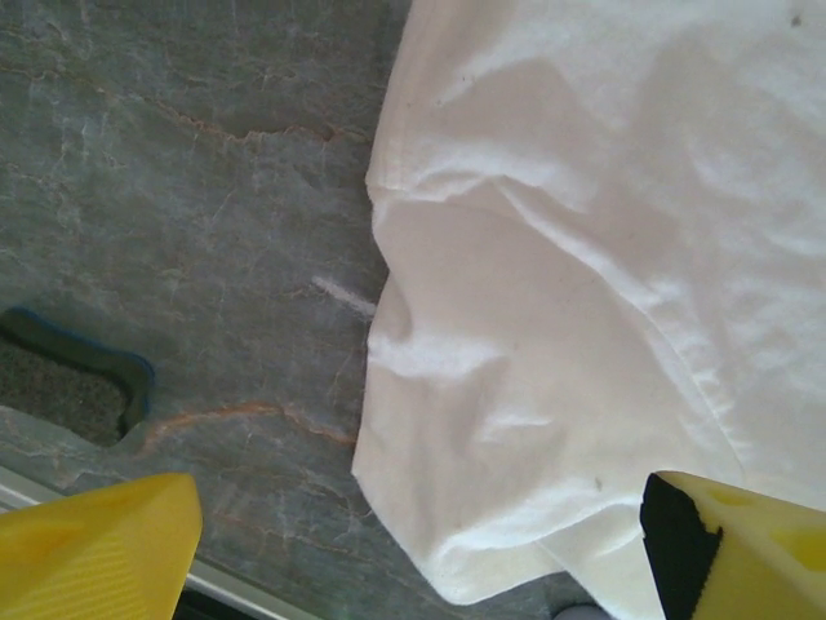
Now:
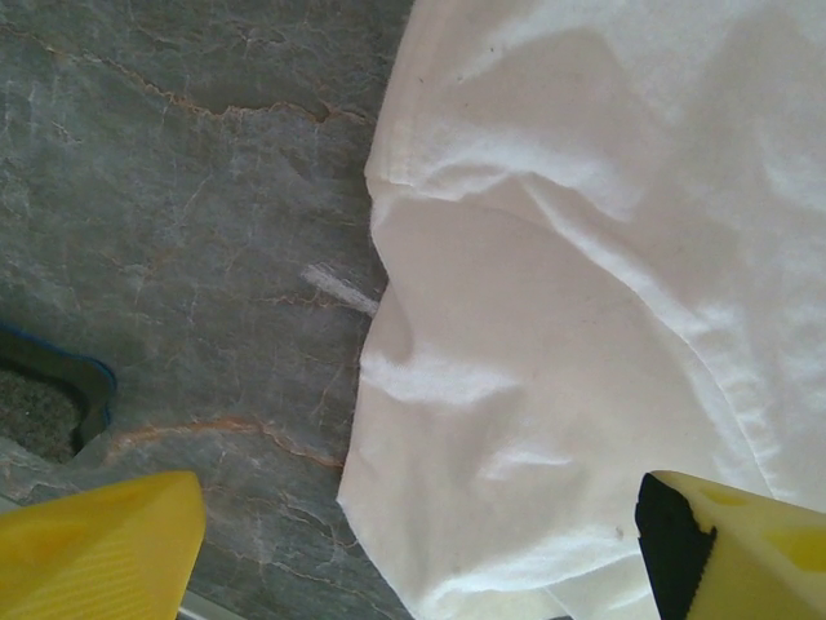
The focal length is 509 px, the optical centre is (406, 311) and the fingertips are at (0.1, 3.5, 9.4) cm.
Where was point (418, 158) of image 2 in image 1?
[409, 167]
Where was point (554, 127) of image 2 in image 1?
[518, 137]
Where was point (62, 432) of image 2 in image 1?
[110, 418]
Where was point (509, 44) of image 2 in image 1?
[477, 74]
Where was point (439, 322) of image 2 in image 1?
[433, 304]
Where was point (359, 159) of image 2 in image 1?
[360, 171]
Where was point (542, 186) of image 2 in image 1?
[513, 187]
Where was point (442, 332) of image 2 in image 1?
[436, 313]
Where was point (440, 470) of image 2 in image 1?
[441, 437]
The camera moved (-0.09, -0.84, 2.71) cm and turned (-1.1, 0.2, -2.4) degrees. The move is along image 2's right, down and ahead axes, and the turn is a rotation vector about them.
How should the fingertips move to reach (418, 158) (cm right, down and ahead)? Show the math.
In image 1: (409, 167)
Lens distortion: small
Without the rotation = (409, 167) rotated by (1.1, -0.2, 2.4) degrees = (414, 157)
Shift in x = 414 − 418 = -4 px, too small to triangulate
Estimated depth ≈ 12.3 cm
Right of the camera = (x − centre x) × depth / focal length = (418 − 406) × 12.3 / 509 = 0.3 cm
Down from the camera = (y − centre y) × depth / focal length = (158 − 311) × 12.3 / 509 = -3.7 cm
From the fingertips = (right, down, depth) − fingertips = (0.3, -3.7, 12.3) − (0.1, 3.5, 9.4) = (0.2, -7.2, 2.9) cm
Between the fingers? no
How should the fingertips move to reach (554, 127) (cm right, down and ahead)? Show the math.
In image 1: (518, 137)
Lens distortion: small
Without the rotation = (518, 137) rotated by (1.1, -0.2, 2.4) degrees = (524, 131)
Shift in x = 524 − 554 = -30 px
Pixels from centre = 524 − 406 = 118 px
Depth = (focal length × move right − pixels from centre × move ahead) / shift = (509 × (-0.09) − 118 × 2.71) / (-30) = (-45.81 − 319.78) / (-30) = -365.59 / (-30) = 12.2 cm
Right of the camera = (x − centre x) × depth / focal length = (554 − 406) × 12.2 / 509 = 3.5 cm
Down from the camera = (y − centre y) × depth / focal length = (127 − 311) × 12.2 / 509 = -4.4 cm
From the fingertips = (right, down, depth) − fingertips = (3.5, -4.4, 12.2) − (0.1, 3.5, 9.4) = (3.4, -7.9, 2.8) cm
Between the fingers? no
